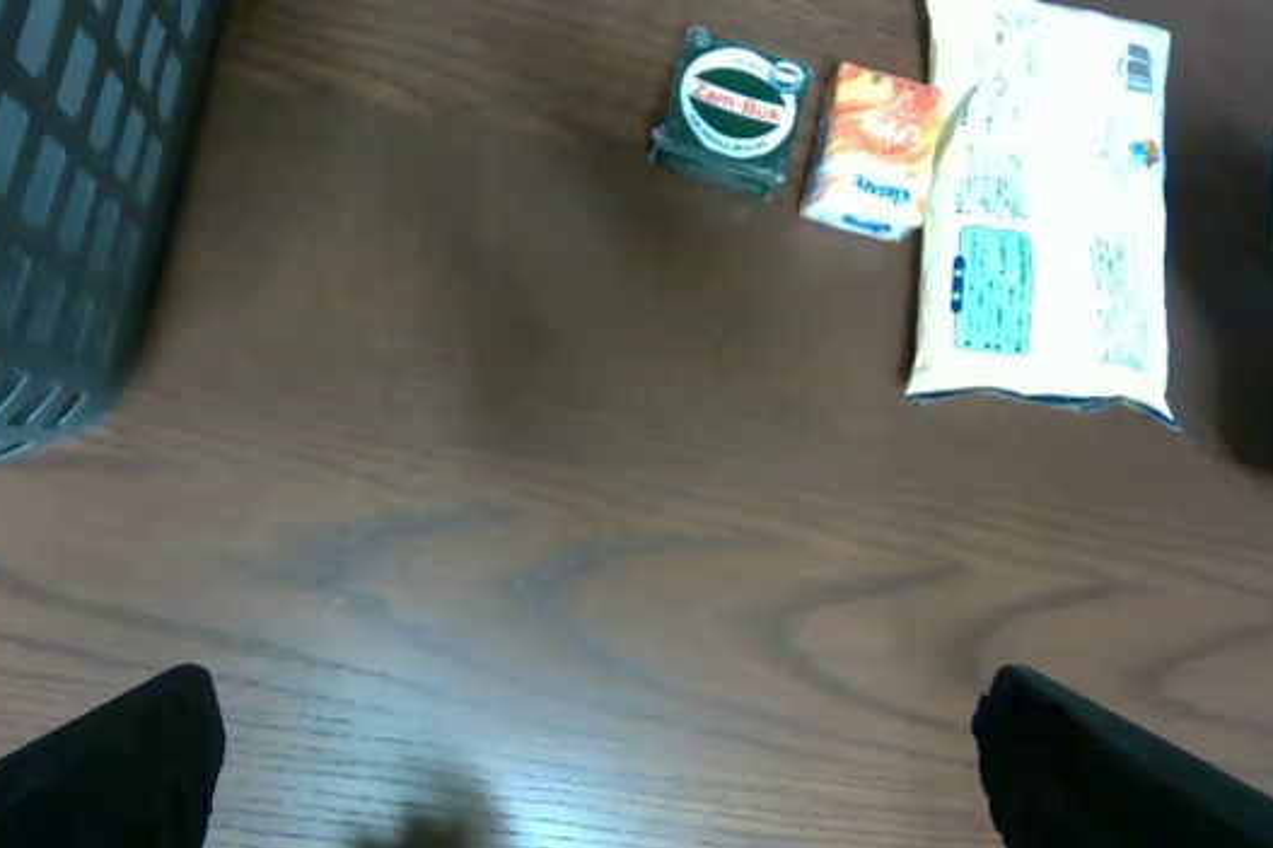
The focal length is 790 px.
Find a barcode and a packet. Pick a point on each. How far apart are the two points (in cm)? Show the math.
Barcode: at (1136, 64), depth ≈ 37.7 cm
Packet: at (1047, 213), depth ≈ 36.4 cm
Difference in the image plane ≈ 9.3 cm
Depth difference = 37.7 - 36.4 = 1.3 cm
Total distance = sqrt(difference in the image plane^2 + depth difference^2) = sqrt(9.3^2 + 1.3^2) = 9.4 cm
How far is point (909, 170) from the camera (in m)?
0.36
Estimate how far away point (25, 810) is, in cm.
6.8
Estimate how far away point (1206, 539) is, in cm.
38.8
